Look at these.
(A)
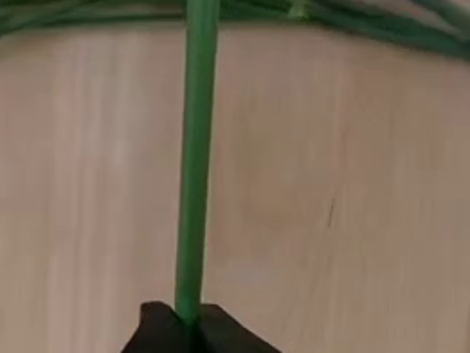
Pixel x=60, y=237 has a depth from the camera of 18.9 cm.
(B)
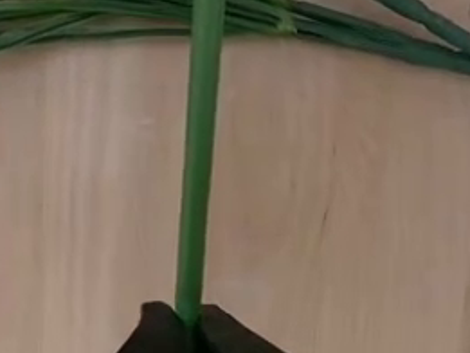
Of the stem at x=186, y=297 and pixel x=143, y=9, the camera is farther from pixel x=143, y=9.
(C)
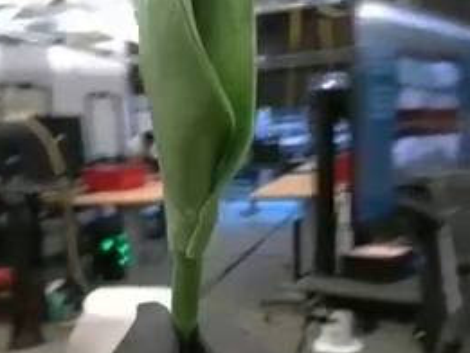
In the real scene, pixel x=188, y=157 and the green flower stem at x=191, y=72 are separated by 1.3 cm, point to point.
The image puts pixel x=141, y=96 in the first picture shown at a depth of 18.9 cm.
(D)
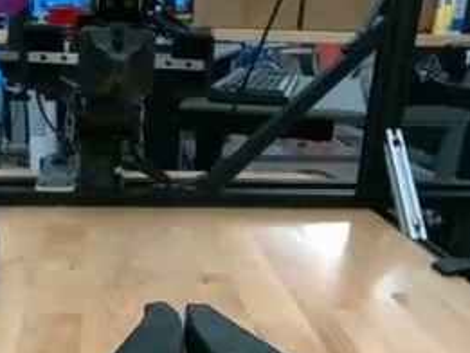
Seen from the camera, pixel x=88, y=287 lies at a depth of 52.5 cm.
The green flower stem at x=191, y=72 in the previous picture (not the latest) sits 8.7 cm from the camera.
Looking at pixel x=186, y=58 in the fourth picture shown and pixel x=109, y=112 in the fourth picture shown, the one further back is pixel x=109, y=112 in the fourth picture shown.
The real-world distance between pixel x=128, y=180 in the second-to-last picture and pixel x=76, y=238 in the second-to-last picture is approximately 67.0 cm.
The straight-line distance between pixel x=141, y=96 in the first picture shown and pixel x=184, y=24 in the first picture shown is 2.6 cm.
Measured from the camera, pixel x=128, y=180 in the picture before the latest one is 489.5 cm away.
